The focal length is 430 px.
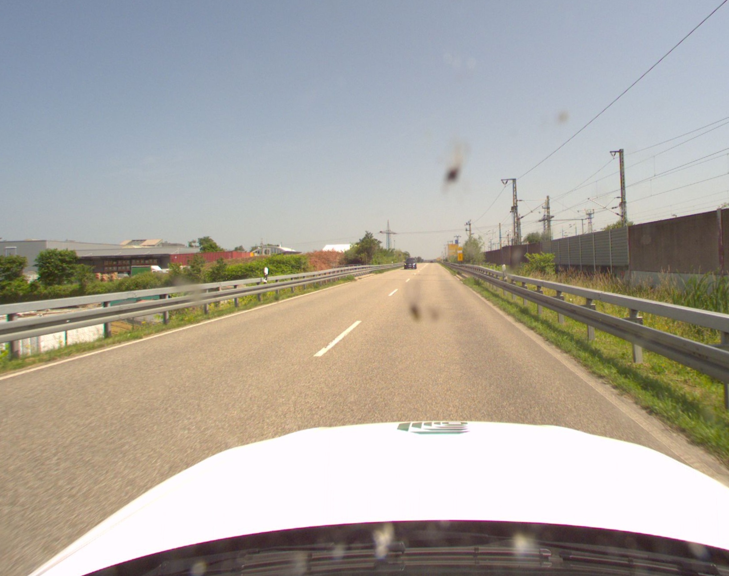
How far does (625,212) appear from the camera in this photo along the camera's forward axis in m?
44.9

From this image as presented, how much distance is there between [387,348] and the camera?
770 centimetres

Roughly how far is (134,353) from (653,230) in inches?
764

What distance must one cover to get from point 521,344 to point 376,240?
49.5m

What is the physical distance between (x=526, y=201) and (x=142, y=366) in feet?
153

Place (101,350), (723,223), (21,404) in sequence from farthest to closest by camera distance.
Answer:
(723,223) > (101,350) > (21,404)

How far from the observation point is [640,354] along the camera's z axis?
6005mm

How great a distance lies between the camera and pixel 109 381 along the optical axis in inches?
246

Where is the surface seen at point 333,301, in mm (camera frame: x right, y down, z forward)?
(-1038, 488, 16784)

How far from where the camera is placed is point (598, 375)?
5.23m

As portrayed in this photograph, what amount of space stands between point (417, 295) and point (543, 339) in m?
11.1

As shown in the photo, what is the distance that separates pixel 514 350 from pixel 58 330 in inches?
312

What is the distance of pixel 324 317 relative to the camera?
1218 centimetres

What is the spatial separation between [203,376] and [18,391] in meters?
1.99

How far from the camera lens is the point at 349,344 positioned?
8.16 metres

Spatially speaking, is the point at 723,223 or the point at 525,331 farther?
the point at 723,223

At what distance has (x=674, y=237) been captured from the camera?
15778 mm

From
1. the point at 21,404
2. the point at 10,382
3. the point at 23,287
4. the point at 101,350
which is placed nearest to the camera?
the point at 21,404

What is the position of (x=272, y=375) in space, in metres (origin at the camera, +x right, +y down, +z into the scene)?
(-1.19, 1.16, 6.24)

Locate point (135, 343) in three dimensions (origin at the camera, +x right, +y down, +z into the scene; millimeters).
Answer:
(-4263, 1006, 9073)

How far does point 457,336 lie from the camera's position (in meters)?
8.65

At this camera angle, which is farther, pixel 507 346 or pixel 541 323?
pixel 541 323

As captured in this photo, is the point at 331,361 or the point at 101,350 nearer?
the point at 331,361
